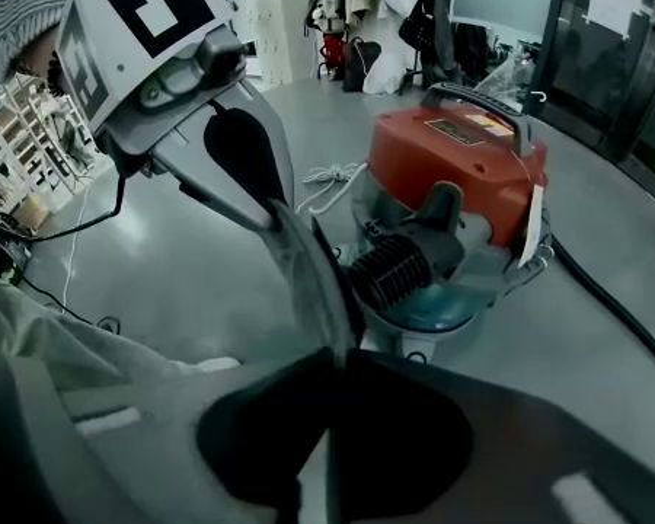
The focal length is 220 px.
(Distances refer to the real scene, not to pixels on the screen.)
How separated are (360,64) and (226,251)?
1.776m

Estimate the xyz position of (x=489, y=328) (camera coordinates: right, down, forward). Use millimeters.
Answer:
(407, 178, 471)

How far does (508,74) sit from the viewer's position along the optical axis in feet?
3.062

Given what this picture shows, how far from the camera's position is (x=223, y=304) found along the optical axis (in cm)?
59.8

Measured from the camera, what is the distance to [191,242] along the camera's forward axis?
740mm

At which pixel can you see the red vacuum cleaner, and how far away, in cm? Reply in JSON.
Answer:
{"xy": [457, 189], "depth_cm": 13.4}

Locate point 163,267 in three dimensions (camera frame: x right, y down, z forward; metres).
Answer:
(-0.582, 0.029, 0.691)

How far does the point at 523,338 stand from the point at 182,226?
118.6 cm

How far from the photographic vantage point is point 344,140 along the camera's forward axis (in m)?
1.036

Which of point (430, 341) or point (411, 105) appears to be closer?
point (430, 341)

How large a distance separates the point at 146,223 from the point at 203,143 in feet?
3.376

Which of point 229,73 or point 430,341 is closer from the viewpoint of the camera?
point 229,73

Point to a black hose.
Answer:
[630,320]

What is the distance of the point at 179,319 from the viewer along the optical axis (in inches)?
22.99

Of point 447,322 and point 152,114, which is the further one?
point 447,322

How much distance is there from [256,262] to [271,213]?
529 mm

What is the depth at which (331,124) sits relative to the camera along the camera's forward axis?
1169 millimetres

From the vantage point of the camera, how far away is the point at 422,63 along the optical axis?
1286mm

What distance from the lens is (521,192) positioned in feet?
0.496
